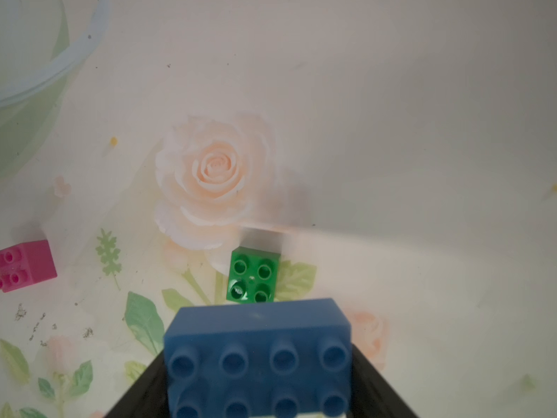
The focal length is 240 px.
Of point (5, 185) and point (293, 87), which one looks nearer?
point (293, 87)

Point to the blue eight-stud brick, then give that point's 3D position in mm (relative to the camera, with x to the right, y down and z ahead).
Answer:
(258, 337), at (-7, 41, 80)

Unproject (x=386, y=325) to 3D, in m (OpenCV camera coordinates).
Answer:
(0.074, 0.075, 0.168)

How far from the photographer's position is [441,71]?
0.538ft

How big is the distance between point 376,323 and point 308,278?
0.054m

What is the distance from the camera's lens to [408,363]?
6.57 inches

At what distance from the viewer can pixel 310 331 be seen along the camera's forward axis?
0.082 m

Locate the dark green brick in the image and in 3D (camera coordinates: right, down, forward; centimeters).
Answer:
(252, 274), at (-1.8, 4.2, 15.9)

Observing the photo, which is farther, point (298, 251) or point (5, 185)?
point (5, 185)

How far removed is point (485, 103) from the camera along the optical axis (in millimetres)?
162

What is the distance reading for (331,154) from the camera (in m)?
0.170

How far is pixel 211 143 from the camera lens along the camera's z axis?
17.7 centimetres

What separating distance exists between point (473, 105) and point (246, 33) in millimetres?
158

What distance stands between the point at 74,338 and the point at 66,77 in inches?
8.22

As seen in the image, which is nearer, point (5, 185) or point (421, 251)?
point (421, 251)

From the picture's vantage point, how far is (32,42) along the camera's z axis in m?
0.189

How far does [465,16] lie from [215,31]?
164mm

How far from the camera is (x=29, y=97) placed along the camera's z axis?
0.190 metres

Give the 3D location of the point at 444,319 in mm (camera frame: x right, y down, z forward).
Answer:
(110, 69, 165)
